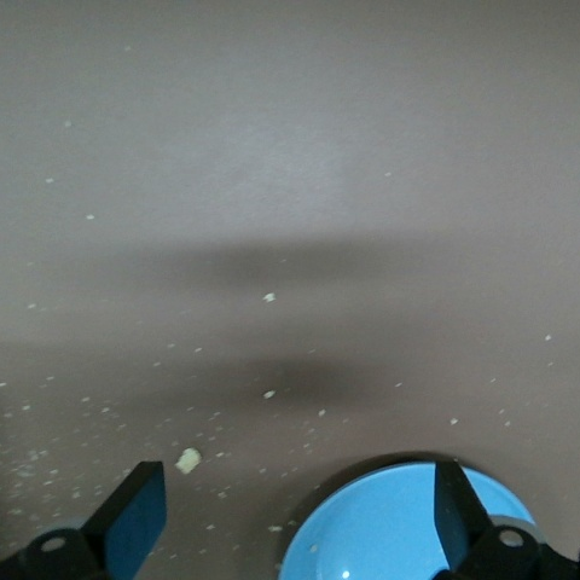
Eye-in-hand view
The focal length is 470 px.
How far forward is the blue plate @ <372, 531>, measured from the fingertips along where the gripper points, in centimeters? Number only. 17.8
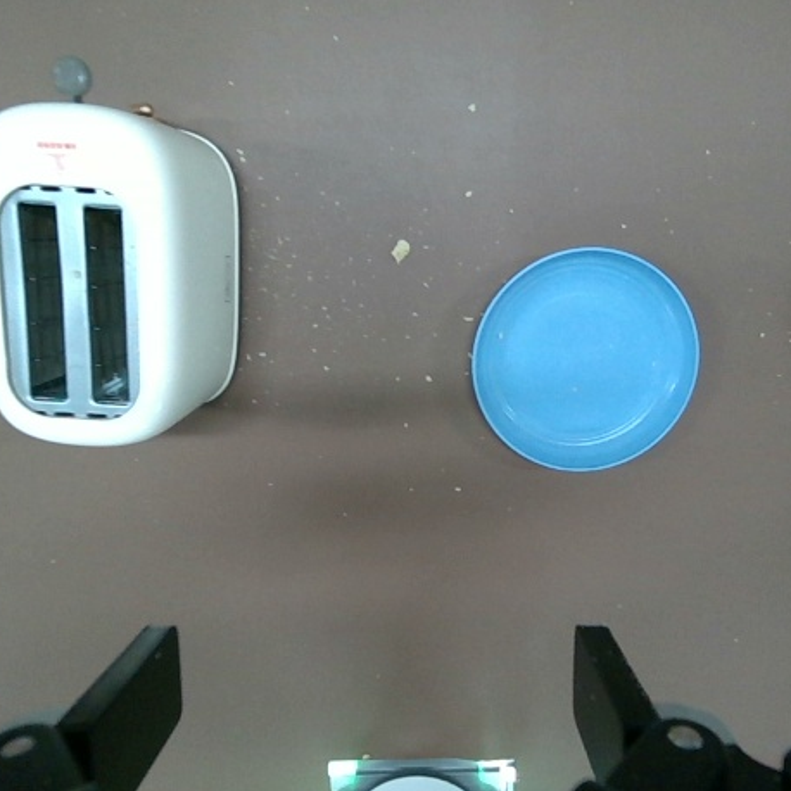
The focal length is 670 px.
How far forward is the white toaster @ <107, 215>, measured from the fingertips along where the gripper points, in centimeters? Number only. 29.3
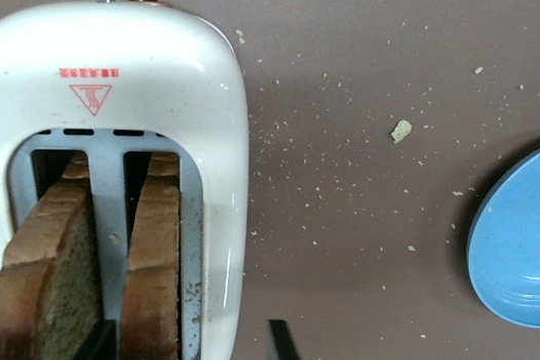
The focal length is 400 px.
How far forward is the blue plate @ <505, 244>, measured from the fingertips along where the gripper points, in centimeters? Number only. 20.8
